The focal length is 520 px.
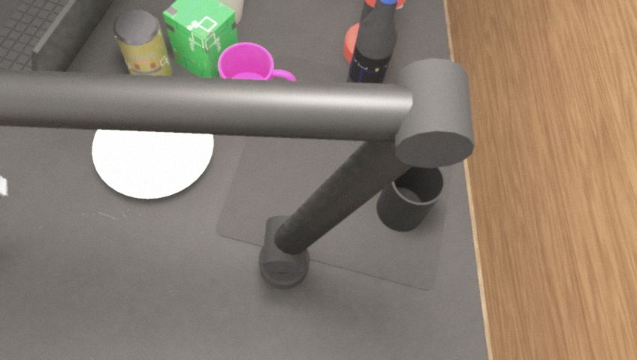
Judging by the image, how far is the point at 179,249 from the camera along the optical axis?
0.76m

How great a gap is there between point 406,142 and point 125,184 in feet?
1.79

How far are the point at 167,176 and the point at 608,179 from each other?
72.6 cm

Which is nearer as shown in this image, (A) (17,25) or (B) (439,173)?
(B) (439,173)

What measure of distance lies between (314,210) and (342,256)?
258 mm

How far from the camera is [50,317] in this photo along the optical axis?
2.307ft

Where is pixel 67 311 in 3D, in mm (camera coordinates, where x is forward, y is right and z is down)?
(708, -339, 179)

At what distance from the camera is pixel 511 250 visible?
4.076 ft

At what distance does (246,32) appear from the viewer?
0.93 meters

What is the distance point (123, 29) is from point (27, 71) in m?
0.42

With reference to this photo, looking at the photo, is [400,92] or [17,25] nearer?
[400,92]

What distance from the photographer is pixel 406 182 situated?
2.629 ft

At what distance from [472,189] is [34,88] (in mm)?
1311

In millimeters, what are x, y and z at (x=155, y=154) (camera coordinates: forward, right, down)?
(813, -254, -40)

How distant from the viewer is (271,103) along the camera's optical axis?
36.0cm

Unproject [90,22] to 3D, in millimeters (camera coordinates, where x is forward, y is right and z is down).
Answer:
(853, -372, -257)

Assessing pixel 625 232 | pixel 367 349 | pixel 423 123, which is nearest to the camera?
pixel 423 123

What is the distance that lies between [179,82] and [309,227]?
23.8 centimetres

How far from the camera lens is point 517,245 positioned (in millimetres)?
1212

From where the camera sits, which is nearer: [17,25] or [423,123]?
[423,123]

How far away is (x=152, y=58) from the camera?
797mm

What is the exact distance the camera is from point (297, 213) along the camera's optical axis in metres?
0.57

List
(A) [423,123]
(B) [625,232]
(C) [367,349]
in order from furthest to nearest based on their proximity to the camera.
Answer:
(B) [625,232]
(C) [367,349]
(A) [423,123]
